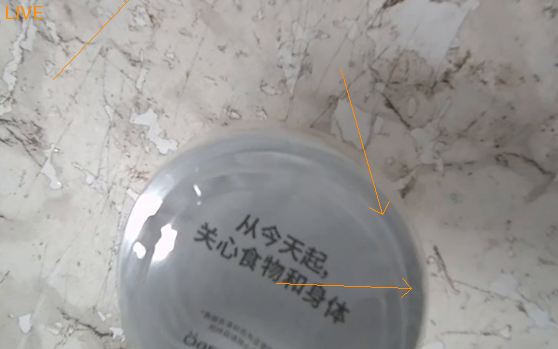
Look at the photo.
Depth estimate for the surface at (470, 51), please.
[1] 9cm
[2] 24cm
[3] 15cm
3
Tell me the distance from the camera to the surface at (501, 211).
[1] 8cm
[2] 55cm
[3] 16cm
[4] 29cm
3
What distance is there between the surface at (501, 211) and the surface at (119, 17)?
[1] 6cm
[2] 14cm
2
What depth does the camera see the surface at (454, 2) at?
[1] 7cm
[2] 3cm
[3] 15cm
3
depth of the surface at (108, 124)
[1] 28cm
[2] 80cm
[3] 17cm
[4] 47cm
3
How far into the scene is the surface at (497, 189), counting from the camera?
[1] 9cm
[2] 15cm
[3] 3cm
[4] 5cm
2
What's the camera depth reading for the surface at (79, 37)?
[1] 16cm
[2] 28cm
1
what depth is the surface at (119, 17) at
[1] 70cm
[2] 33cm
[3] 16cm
3
